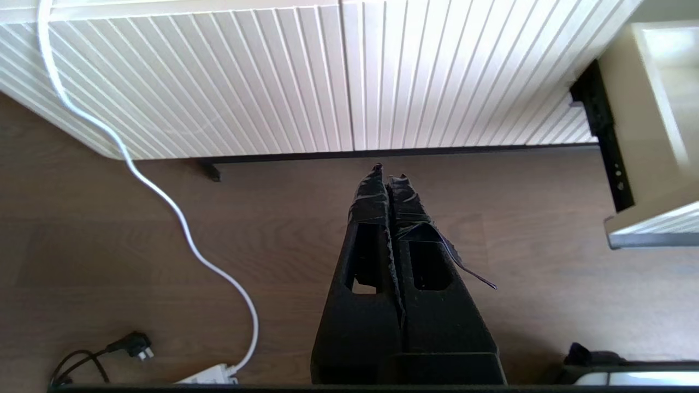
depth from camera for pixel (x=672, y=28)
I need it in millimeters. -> Looks like 393 millimeters.
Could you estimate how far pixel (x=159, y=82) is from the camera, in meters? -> Around 0.460 meters.
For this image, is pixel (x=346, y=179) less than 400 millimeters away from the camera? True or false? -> false
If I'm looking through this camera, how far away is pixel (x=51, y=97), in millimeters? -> Maybe 485 millimeters.
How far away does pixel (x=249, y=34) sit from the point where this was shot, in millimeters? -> Roughly 392 millimeters.
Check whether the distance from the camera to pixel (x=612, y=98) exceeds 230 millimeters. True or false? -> true
